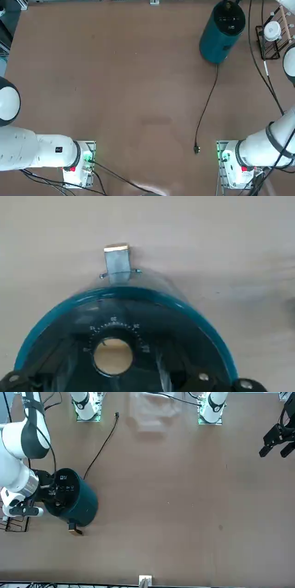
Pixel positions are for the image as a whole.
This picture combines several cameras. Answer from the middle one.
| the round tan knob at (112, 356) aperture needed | 30 millimetres |
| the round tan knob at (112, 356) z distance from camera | 153 millimetres |
